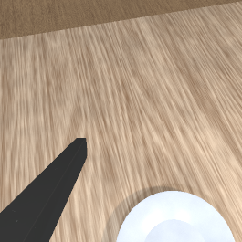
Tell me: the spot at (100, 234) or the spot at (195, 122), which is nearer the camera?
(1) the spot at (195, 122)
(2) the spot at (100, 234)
(2)
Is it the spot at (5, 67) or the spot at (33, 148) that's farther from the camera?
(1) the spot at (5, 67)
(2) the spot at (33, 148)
(1)
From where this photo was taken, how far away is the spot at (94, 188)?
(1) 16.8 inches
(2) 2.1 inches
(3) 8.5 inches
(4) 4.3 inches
(1)
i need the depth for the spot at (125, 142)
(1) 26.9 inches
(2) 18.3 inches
(2)
